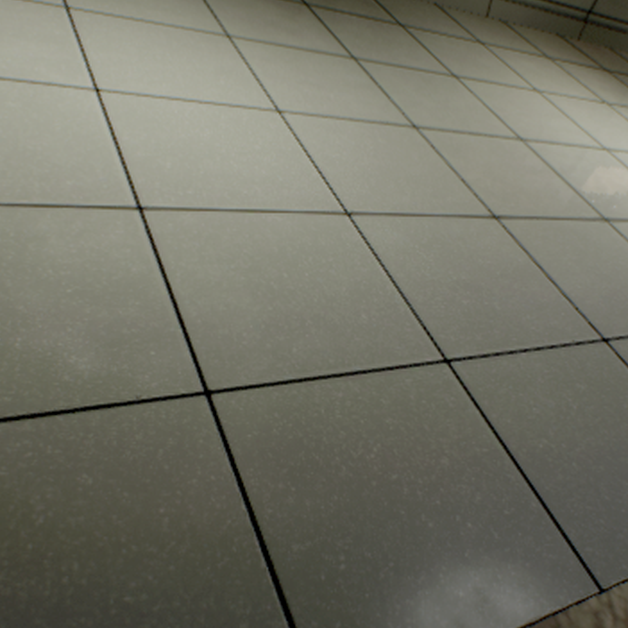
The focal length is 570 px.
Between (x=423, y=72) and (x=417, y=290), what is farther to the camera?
(x=423, y=72)

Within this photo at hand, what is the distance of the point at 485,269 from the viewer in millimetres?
1467

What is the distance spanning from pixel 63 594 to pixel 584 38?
4.44m

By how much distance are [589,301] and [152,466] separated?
121 centimetres

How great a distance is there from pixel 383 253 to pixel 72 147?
28.7 inches

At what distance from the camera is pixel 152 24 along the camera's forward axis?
198 cm

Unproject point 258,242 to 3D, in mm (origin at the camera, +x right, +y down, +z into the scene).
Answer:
(-117, -146, 1273)

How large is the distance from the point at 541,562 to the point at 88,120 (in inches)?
53.2

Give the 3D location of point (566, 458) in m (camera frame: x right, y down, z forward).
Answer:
(0.48, 0.28, 1.04)

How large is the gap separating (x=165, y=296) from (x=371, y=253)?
0.52 meters

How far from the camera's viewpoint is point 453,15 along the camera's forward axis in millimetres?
3349

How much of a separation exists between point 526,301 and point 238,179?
2.50ft

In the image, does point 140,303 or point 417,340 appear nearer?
point 140,303

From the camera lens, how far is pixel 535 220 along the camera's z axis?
5.78ft

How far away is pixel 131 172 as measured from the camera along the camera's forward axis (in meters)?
1.33

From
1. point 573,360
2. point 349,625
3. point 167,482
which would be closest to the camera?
point 349,625

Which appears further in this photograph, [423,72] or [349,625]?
[423,72]

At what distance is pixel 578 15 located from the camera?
151 inches

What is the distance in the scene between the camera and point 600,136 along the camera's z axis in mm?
2573

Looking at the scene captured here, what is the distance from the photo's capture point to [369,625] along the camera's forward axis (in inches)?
27.9

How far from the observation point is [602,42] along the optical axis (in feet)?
13.2

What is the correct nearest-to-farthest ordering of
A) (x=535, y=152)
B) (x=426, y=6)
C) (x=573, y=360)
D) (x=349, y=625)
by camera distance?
(x=349, y=625)
(x=573, y=360)
(x=535, y=152)
(x=426, y=6)

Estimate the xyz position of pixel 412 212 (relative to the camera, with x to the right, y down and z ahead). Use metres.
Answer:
(0.27, -0.26, 1.57)
